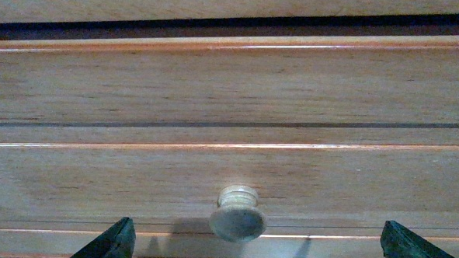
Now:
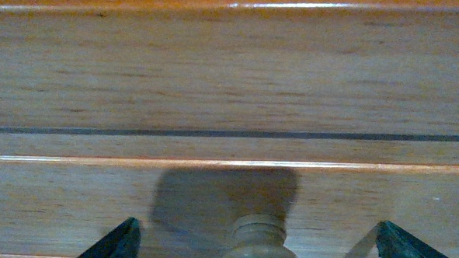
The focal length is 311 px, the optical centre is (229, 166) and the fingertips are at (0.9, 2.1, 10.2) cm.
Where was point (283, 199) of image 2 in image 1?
[252, 172]
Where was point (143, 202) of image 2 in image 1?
[153, 177]
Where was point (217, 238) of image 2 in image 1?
[209, 207]
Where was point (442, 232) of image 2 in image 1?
[371, 198]
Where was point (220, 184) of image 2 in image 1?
[208, 162]
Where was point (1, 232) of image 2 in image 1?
[42, 207]
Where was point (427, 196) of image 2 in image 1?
[351, 168]
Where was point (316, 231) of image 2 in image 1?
[280, 200]
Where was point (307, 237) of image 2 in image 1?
[274, 205]
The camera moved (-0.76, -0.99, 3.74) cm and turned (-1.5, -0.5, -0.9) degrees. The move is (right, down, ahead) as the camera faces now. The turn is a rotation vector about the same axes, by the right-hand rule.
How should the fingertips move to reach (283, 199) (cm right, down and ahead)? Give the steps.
Match in image 1: (252, 172)
Lens distortion: small
With the camera's turn undone = (252, 172) rotated by (1.5, 0.5, 0.9) degrees = (255, 164)
Shift in y = 164 − 199 = -35 px
Pixels from centre = 164 − 166 = -2 px
Depth = (focal length × move down − pixels from centre × move ahead) ÷ shift = (311 × (-0.99) − (-2) × 3.74) ÷ (-35) = (-307.89 − (-7.48)) ÷ (-35) = -300.41 ÷ (-35) = 8.6 cm
Right of the camera = (x − centre x) × depth ÷ focal length = (283 − 229) × 8.6 ÷ 311 = 1.5 cm
Down from the camera = (y − centre y) × depth ÷ focal length = (199 − 166) × 8.6 ÷ 311 = 0.9 cm
From the fingertips = (right, down, depth) − fingertips = (1.5, 0.9, 8.6) − (0.9, 2.1, 10.2) = (0.6, -1.2, -1.6) cm
Between the fingers? no
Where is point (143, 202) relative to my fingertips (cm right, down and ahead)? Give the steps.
Match in image 1: (153, 177)
Lens distortion: small
With the camera's turn undone = (153, 177) rotated by (1.5, 0.5, 0.9) degrees = (156, 168)
Shift in y = 168 − 202 = -34 px
Pixels from centre = 168 − 166 = 2 px
Depth = (focal length × move down − pixels from centre × move ahead) ÷ shift = (311 × (-0.99) − 2 × 3.74) ÷ (-34) = (-307.89 − 7.48) ÷ (-34) = -315.37 ÷ (-34) = 9.3 cm
Right of the camera = (x − centre x) × depth ÷ focal length = (143 − 229) × 9.3 ÷ 311 = -2.6 cm
Down from the camera = (y − centre y) × depth ÷ focal length = (202 − 166) × 9.3 ÷ 311 = 1.1 cm
From the fingertips = (right, down, depth) − fingertips = (-2.6, 1.1, 9.3) − (0.9, 2.1, 10.2) = (-3.5, -1.0, -0.9) cm
Between the fingers? maybe
